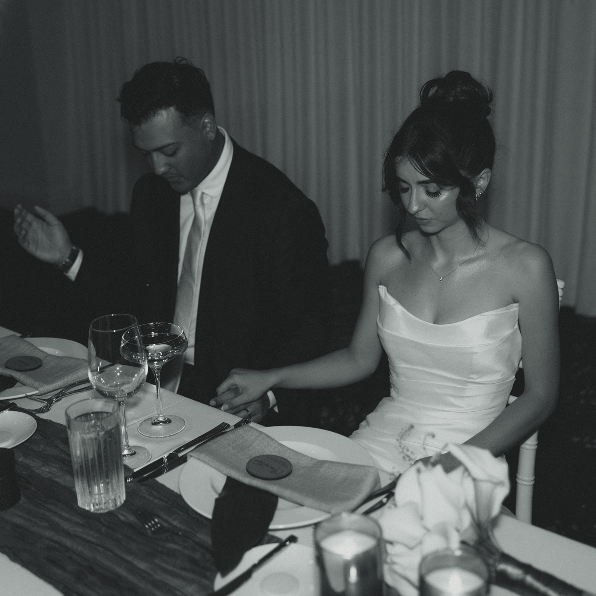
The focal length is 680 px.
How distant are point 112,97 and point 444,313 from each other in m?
5.85

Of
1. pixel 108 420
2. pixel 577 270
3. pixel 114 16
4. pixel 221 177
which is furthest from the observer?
pixel 114 16

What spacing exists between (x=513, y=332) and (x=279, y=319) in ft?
2.88

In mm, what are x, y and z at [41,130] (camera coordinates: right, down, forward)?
(-2777, -1809, 7363)

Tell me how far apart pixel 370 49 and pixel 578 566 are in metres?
4.72

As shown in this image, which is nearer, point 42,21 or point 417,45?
point 417,45

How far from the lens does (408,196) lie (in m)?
1.79

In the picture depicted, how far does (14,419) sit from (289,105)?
4.60 m

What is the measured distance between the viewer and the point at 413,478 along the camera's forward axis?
0.78 m

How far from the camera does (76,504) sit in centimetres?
117

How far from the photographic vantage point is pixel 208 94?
241 cm

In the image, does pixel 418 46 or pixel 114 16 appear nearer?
pixel 418 46

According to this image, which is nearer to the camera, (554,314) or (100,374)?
(100,374)

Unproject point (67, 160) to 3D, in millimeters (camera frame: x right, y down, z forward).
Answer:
(-2559, -1529, 7555)

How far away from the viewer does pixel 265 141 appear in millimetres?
5914

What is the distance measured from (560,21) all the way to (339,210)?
7.09ft

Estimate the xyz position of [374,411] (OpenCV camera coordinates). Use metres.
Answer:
(0.23, 0.34, 2.02)

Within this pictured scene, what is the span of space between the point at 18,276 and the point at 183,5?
2.78 metres

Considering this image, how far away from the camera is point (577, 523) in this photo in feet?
8.17

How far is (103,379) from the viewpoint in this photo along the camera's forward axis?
50.6 inches

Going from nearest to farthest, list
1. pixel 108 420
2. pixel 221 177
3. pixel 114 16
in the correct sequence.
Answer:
pixel 108 420, pixel 221 177, pixel 114 16

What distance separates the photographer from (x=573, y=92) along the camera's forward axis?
4.29m

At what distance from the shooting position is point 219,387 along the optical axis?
5.71ft
